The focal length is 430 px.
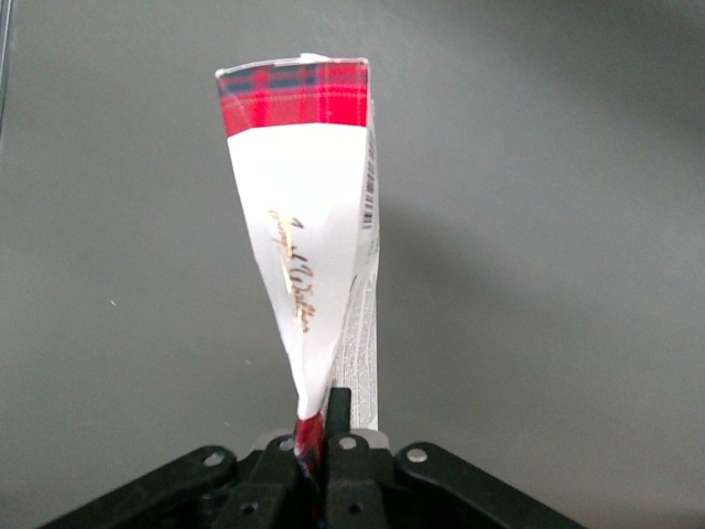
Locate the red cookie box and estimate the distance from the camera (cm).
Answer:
(314, 220), 11.6 cm

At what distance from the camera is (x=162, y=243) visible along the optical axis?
55.1cm

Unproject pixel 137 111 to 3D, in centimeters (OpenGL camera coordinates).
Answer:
(-25.9, 18.8, -50.4)

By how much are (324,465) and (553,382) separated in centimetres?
51.9

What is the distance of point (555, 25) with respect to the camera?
1.425 ft

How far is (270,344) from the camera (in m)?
0.58

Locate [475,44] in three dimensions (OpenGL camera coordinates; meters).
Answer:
(0.126, 0.237, -0.447)

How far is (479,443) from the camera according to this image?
0.59m

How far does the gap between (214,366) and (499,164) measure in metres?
0.46

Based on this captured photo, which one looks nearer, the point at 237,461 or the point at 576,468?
the point at 237,461

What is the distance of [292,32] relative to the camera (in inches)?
18.18

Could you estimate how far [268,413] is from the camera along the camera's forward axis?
0.61m

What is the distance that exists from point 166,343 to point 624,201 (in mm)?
604

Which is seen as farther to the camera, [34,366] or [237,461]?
[34,366]

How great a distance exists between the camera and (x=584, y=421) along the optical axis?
0.56 m

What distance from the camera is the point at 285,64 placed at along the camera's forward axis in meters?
0.11

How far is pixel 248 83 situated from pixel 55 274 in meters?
0.61

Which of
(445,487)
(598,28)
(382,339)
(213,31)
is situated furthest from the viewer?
(382,339)
